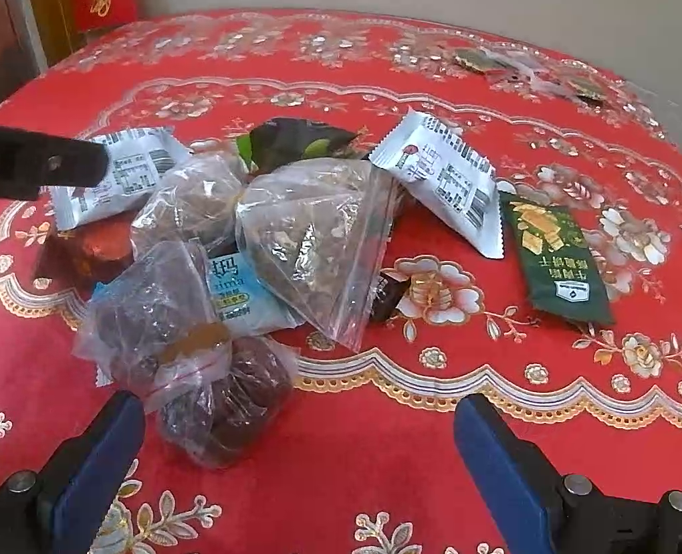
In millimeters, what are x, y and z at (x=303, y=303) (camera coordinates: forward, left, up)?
(153, 14, -10)

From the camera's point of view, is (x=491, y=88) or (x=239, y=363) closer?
(x=239, y=363)

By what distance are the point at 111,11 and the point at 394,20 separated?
0.495 m

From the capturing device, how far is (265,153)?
0.193 m

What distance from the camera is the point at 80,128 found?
0.947ft

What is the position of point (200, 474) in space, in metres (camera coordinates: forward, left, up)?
(0.130, 0.050, -0.071)

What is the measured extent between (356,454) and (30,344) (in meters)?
0.159

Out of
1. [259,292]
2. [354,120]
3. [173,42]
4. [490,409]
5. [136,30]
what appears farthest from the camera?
[136,30]

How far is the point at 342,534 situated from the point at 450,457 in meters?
0.049

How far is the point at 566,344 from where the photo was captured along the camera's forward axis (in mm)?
176

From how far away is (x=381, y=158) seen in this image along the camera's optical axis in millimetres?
195

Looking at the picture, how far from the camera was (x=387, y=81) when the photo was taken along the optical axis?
1.153 ft

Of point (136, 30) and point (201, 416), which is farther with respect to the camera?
point (136, 30)

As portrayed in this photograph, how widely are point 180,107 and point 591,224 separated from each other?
0.323 m

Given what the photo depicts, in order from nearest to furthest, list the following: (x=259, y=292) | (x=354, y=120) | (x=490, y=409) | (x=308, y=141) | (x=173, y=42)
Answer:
(x=490, y=409), (x=259, y=292), (x=308, y=141), (x=354, y=120), (x=173, y=42)

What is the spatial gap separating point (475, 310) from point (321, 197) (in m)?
0.089

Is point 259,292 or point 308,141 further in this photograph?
point 308,141

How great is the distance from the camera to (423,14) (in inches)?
20.94

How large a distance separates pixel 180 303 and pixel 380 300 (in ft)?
0.292

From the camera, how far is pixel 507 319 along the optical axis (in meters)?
0.184

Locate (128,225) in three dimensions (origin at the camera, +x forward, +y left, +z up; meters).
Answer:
(0.177, 0.101, 0.026)

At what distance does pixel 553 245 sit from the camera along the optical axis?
0.203 meters

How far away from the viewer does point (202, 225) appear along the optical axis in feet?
0.547
